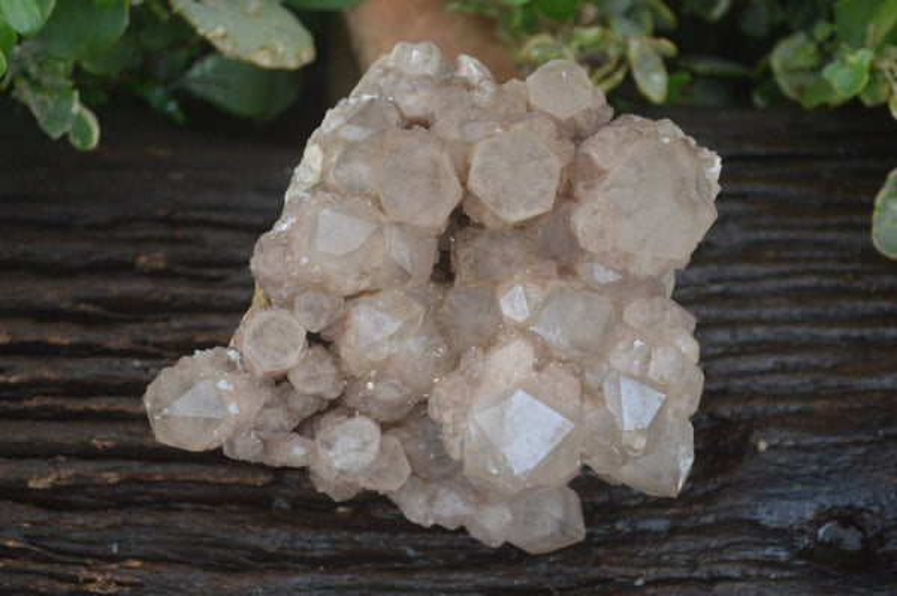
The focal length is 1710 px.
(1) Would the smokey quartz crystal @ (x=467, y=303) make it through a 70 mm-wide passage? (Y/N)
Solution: N
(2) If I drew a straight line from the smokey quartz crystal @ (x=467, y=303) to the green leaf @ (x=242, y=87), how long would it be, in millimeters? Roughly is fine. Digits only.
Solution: 173
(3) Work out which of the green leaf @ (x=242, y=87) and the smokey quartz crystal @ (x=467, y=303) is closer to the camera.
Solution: smokey quartz crystal
